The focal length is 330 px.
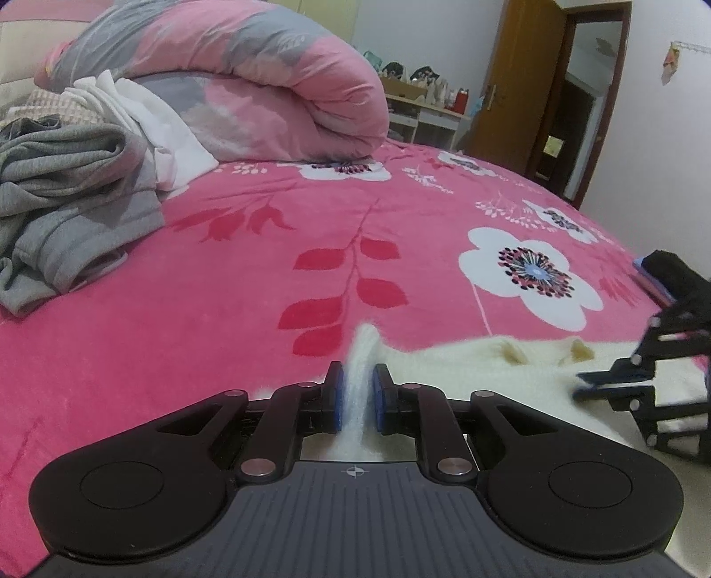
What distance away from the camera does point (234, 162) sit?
53.6cm

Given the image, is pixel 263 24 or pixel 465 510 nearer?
pixel 465 510

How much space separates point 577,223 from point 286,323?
2.864ft

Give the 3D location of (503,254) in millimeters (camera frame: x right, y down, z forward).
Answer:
(203, -53, 429)

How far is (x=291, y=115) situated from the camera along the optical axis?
1.760ft

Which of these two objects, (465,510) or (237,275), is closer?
(465,510)

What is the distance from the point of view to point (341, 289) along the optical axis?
0.283 meters

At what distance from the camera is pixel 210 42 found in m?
0.408

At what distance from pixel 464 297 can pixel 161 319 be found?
0.268 meters

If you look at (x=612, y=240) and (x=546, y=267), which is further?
(x=612, y=240)

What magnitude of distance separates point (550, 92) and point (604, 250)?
2.282 meters

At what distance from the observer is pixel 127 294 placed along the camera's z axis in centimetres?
21.0

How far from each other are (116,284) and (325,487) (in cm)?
25.0

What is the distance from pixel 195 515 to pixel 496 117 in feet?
8.086

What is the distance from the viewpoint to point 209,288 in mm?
242

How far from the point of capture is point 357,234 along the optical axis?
0.382m

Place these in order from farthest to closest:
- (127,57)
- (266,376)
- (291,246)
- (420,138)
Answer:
(420,138) → (127,57) → (291,246) → (266,376)

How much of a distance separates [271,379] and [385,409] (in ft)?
0.350

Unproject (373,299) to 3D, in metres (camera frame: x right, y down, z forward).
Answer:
(0.014, 0.005, 0.281)

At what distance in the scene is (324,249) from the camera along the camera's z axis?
33.5cm

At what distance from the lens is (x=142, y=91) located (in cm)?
41.0

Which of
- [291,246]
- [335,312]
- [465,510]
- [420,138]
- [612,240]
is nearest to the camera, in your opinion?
[465,510]

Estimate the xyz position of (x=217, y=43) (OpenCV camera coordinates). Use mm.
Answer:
(-238, -425, 412)
